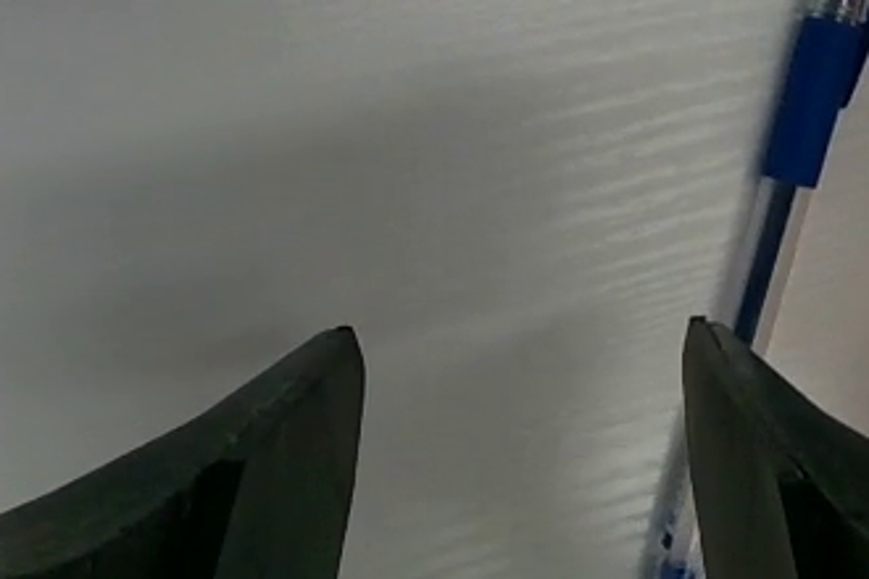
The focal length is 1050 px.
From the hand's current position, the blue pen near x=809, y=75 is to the right.
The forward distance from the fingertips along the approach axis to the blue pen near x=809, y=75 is 0.059m.
